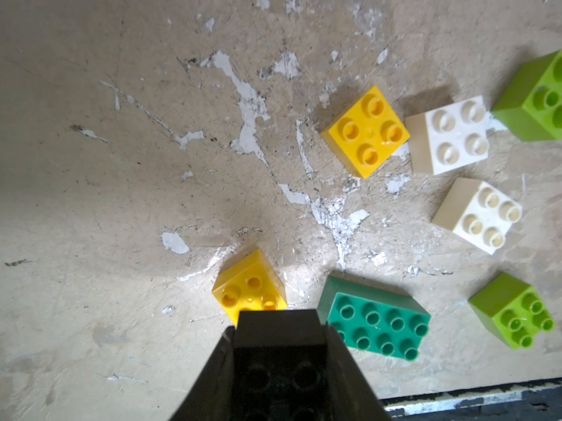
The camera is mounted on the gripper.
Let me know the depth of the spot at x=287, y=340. ~3 inches.
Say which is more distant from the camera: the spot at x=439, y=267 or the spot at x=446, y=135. The spot at x=439, y=267.
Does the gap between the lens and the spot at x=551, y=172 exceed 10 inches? No.
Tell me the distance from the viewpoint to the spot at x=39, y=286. ~6 inches.
